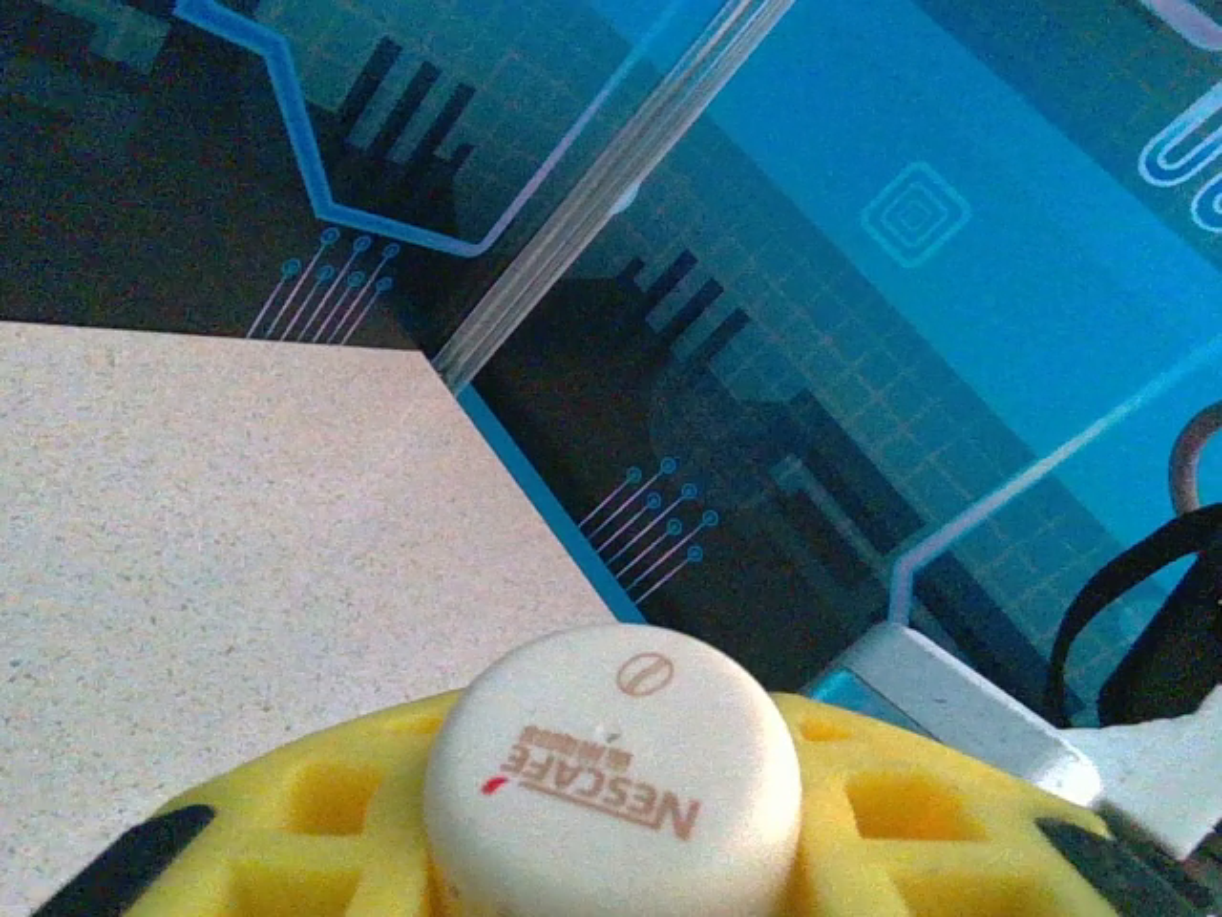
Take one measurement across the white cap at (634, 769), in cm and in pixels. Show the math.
Actual size ≈ 3.2 cm
Opposite edges: (428, 769), (799, 769)
Apparent size = 799 - 428 = 371 px
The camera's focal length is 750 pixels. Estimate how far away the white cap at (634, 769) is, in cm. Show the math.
Distance = focal length × actual size / apparent size = 750 × 3.2 / 371 = 6.5 cm
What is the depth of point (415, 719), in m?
0.081
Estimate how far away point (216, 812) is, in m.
0.062
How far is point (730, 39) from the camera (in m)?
0.717
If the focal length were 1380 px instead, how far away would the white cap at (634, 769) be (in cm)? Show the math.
Distance = focal length × actual size / apparent size = 1380 × 3.2 / 371 = 11.9 cm
